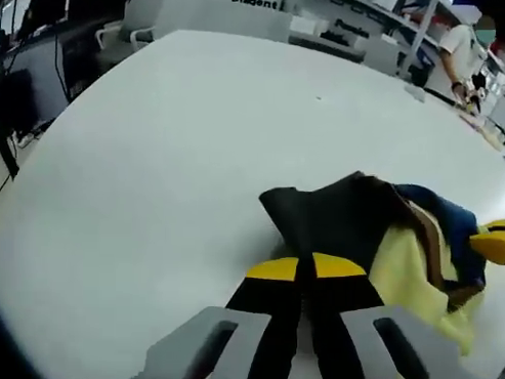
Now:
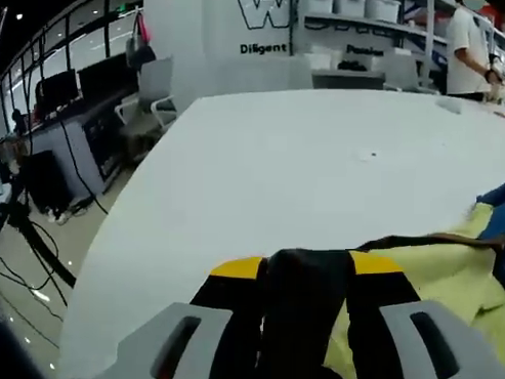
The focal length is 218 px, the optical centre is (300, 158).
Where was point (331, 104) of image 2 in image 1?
[299, 58]
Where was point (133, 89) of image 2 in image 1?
[118, 17]
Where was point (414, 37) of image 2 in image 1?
[406, 31]
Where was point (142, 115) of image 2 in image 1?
[121, 43]
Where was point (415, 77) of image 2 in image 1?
[394, 66]
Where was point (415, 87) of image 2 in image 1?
[391, 74]
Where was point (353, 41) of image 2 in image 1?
[344, 17]
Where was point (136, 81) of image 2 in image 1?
[123, 9]
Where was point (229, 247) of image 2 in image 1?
[168, 135]
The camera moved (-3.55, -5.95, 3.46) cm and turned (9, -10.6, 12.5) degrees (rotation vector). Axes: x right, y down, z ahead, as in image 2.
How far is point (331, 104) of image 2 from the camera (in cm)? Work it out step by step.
Same point in image 1: (299, 58)
Lens distortion: too large to triangulate
Depth ≈ 71.2 cm
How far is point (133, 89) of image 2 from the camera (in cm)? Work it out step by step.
Same point in image 1: (118, 17)
Lens distortion: too large to triangulate
Depth ≈ 163.3 cm
